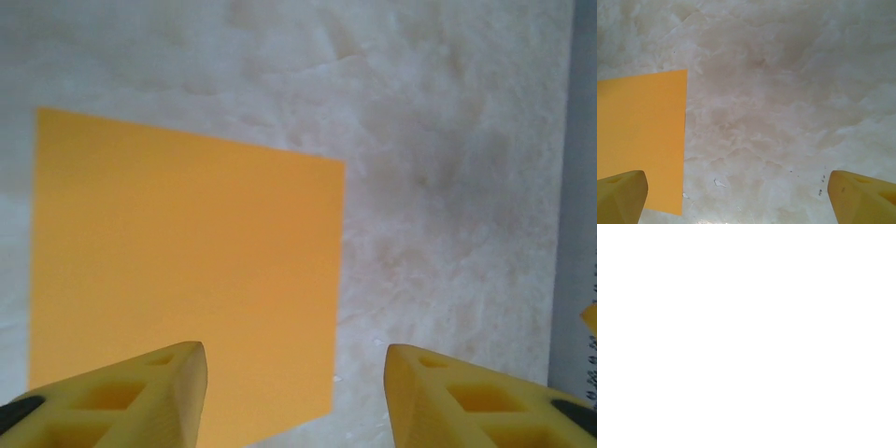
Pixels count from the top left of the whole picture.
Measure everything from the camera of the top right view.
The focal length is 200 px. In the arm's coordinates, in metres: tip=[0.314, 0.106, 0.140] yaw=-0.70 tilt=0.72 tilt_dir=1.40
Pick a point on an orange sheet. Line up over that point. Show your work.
Orange sheet: at (640, 139)
Where the gripper would land: (785, 156)
Offset right in the image ≈ -0.213 m
Offset up in the image ≈ 0.018 m
Image right, in the arm's axes = (cos(yaw), sin(yaw)) = (cos(-0.70), sin(-0.70)) = (0.765, -0.644)
Image up, in the arm's axes = (-sin(yaw), cos(yaw)) = (0.644, 0.765)
Move = offset right * image right + offset up * image up = -0.213 * (0.765, -0.644) + 0.018 * (0.644, 0.765) = (-0.151, 0.151) m
New position = tip + move = (0.314, 0.106) + (-0.151, 0.151) = (0.163, 0.257) m
Distance to move = sqrt((-0.151)^2 + 0.151^2) = 0.214 m
Lined up before moving (within 0.02 m)? 0.214 >= 0.02, so no
